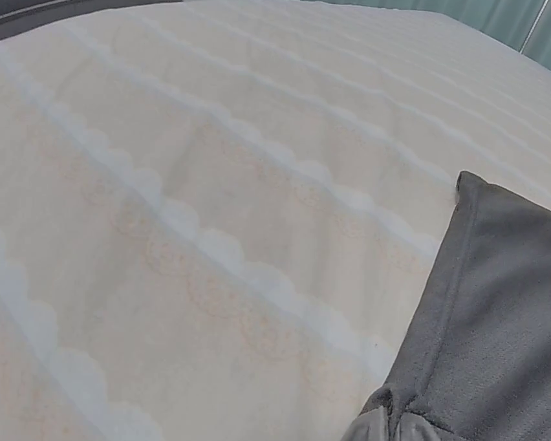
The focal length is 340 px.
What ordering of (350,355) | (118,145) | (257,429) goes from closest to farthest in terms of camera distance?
1. (257,429)
2. (350,355)
3. (118,145)

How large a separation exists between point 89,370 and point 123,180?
0.328 feet

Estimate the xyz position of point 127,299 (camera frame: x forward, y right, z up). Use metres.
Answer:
(0.136, -0.061, -0.030)

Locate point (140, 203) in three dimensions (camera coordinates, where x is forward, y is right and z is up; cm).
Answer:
(17.2, -6.7, 0.9)

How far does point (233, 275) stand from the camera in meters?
0.15

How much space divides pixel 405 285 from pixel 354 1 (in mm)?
1897

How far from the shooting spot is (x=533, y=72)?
26.66 inches

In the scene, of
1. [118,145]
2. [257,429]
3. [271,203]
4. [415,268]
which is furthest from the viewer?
[118,145]

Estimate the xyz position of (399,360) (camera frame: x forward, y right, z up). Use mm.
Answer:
(121, 47, -56)

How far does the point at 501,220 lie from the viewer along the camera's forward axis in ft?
0.59

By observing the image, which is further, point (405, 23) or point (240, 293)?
point (405, 23)

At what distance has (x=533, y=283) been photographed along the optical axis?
14.9 centimetres

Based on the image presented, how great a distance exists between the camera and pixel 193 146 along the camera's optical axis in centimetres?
21.0

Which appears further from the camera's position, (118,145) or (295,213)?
(118,145)

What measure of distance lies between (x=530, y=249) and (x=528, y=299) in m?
0.04

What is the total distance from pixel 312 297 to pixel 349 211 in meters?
0.06

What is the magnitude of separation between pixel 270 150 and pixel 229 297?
0.351 feet

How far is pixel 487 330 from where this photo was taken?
0.13 m

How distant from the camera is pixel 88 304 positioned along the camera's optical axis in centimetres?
13.2

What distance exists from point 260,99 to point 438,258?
18.1 centimetres

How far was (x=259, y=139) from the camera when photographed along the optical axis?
8.78 inches

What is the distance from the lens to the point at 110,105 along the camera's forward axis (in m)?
0.24

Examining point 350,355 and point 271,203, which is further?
point 271,203
